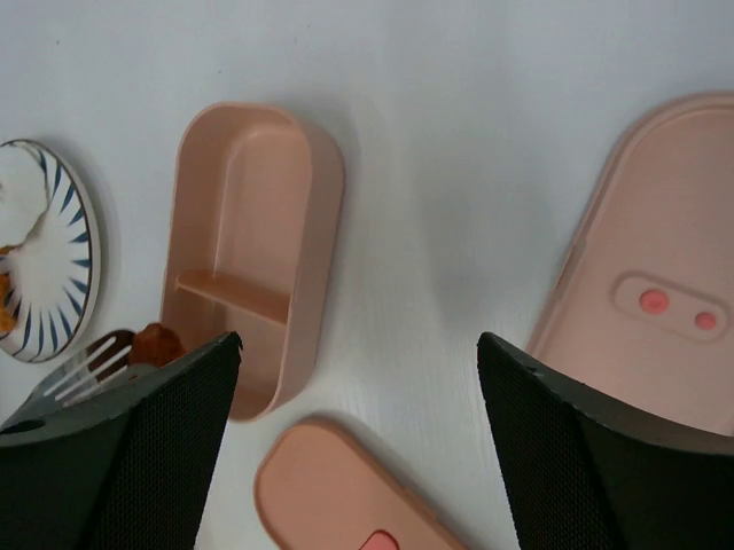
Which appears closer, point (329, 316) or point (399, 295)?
point (399, 295)

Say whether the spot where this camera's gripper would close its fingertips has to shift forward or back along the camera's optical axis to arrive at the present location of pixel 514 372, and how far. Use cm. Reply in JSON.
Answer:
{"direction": "back", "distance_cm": 4.1}

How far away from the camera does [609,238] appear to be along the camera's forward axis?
211mm

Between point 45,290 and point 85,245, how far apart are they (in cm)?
7.6

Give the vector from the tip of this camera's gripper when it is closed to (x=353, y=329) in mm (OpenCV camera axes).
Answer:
(-4, 11, 130)

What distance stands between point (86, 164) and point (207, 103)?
144 mm

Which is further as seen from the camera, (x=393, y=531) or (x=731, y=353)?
(x=393, y=531)

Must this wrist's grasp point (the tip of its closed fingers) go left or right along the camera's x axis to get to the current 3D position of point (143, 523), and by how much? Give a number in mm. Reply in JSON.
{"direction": "left", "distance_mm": 35}

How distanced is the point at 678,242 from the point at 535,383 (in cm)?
14.8

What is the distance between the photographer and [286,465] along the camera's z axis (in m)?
0.301

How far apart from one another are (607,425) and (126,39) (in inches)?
16.43

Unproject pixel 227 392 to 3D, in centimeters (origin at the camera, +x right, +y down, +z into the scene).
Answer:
(-4.0, 3.3, 12.8)

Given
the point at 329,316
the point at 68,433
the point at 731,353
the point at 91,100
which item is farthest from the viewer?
the point at 91,100

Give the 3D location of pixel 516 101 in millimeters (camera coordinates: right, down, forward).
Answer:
(77, -91, 228)

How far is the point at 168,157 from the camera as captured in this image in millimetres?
338

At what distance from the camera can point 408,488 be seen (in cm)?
26.8

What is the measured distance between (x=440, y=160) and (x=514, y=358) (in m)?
0.155

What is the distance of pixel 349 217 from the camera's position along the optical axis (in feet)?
0.902

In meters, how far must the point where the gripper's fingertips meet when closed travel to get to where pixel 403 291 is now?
0.117

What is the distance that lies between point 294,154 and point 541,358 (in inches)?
7.47

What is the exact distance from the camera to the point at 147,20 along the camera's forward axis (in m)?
0.339

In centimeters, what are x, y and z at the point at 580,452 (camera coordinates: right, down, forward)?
(3.5, 2.8, 7.3)

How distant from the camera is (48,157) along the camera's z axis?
390 mm

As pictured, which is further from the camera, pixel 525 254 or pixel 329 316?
pixel 329 316

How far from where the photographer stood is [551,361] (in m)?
0.227

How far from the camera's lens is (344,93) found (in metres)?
0.270

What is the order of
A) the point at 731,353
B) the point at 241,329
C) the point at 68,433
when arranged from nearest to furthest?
1. the point at 68,433
2. the point at 731,353
3. the point at 241,329
